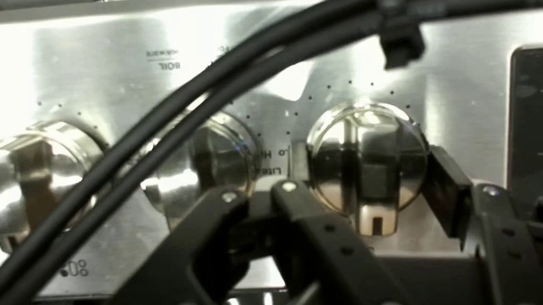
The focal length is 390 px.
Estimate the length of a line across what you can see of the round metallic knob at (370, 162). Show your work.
Real size ~ 5.0 cm
Edge pixels: (319, 119), (412, 198)
Apparent size = sqrt((412 - 319)**2 + (198 - 119)**2) = 122 px
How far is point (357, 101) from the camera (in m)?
0.16
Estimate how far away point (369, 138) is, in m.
0.14
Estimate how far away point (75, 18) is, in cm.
16.2
